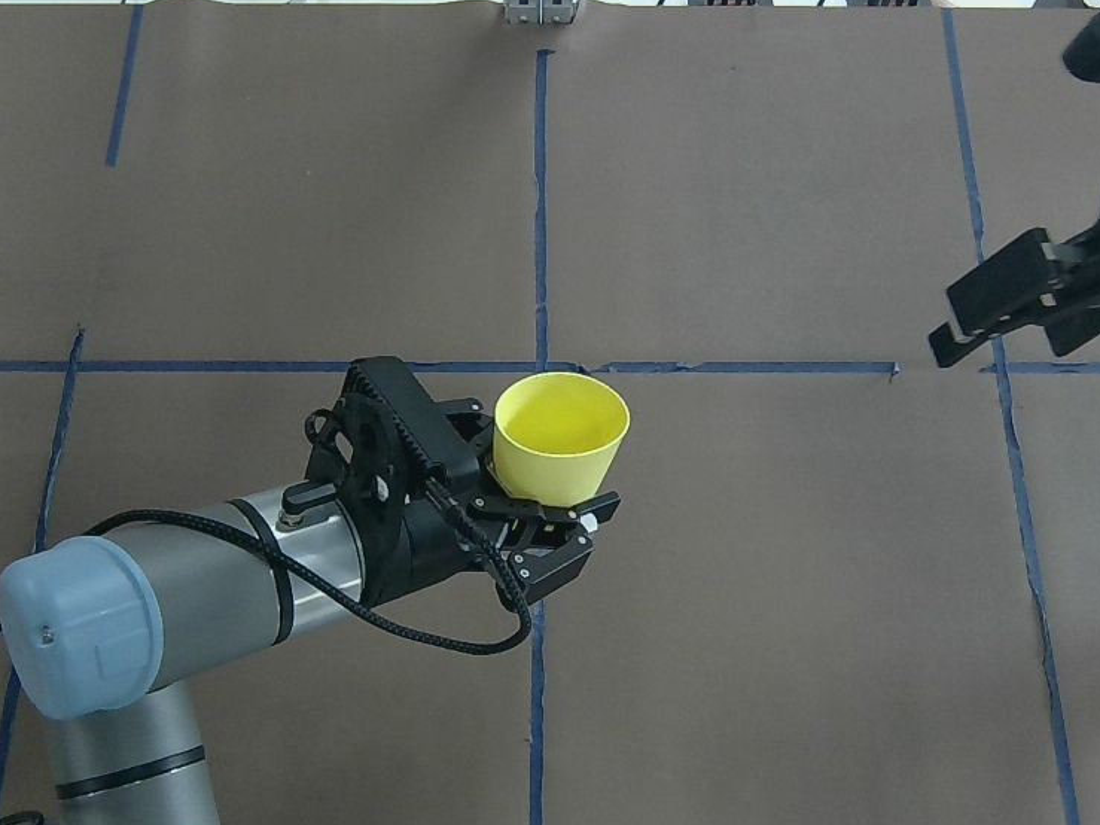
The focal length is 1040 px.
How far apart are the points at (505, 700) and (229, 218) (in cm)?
50.6
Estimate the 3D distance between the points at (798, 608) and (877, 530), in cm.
9.7
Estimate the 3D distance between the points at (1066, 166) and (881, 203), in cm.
18.1
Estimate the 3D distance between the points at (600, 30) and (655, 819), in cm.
74.5
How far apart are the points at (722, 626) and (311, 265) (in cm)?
48.1
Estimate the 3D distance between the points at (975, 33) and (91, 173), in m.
0.86
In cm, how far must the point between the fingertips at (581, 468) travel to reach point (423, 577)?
14.6
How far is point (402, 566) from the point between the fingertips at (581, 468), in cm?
16.1
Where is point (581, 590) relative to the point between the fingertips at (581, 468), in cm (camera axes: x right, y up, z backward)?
0.3, -9.3, -17.4
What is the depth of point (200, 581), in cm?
46.7
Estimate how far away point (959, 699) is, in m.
0.80
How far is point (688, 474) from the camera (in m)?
0.86
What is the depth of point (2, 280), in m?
0.93
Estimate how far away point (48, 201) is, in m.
0.95
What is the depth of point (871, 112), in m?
0.99
